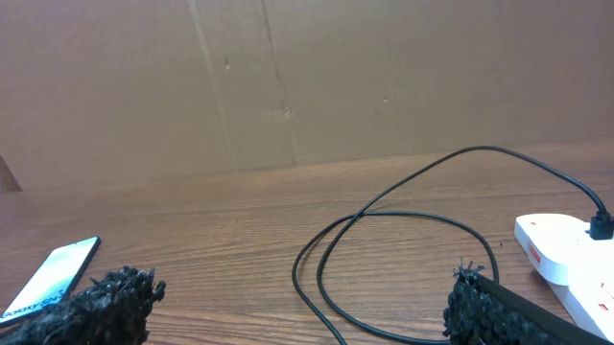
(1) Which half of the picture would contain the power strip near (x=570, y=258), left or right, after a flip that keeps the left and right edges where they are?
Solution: right
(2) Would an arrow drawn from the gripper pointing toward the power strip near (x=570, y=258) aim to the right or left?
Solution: right
